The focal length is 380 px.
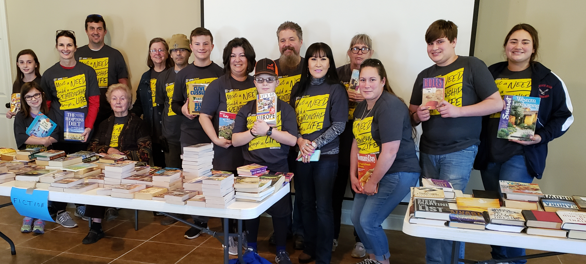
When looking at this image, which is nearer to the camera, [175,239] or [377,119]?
[377,119]

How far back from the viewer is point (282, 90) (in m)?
3.00

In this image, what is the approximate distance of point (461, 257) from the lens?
2072mm

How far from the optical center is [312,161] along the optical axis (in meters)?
2.60

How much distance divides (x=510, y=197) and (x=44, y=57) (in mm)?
4922

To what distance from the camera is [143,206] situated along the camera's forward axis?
1.98 m

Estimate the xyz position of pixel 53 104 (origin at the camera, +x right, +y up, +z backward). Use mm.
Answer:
(-2262, 261, -3547)

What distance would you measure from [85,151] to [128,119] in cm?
64

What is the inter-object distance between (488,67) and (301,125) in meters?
1.35

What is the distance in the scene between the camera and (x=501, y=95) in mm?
2422

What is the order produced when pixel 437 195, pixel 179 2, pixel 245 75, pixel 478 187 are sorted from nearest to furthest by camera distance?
pixel 437 195 → pixel 245 75 → pixel 478 187 → pixel 179 2

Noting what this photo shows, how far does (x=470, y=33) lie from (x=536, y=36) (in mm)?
759

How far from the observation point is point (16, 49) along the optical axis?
4.50 meters

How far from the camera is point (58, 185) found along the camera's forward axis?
2123 millimetres

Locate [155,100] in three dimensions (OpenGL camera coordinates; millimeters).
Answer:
(-1296, 300, -3539)

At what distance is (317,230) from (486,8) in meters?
2.30

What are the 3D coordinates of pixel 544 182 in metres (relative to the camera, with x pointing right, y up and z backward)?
(2.12, -0.43, -3.17)

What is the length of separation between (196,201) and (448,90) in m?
1.64

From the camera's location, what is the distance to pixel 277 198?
2100mm

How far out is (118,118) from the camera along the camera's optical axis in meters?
3.40

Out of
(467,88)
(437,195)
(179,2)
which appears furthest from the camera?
(179,2)

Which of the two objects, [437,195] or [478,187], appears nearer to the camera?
[437,195]

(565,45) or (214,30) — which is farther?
(214,30)
